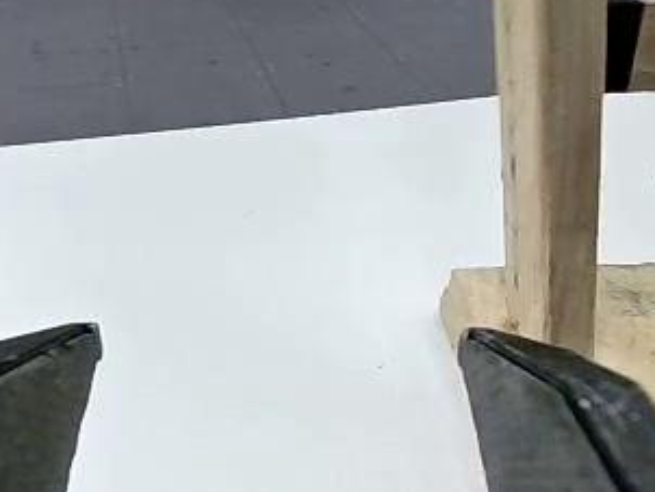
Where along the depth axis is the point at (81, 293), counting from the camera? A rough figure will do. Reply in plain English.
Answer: Looks like 296 mm.
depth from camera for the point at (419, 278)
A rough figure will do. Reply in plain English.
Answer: Roughly 315 mm.
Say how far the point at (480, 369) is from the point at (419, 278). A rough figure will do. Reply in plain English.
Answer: About 221 mm.
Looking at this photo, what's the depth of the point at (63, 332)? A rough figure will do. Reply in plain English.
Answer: Maybe 91 mm.
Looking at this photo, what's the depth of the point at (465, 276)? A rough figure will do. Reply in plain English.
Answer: Roughly 270 mm from the viewpoint.
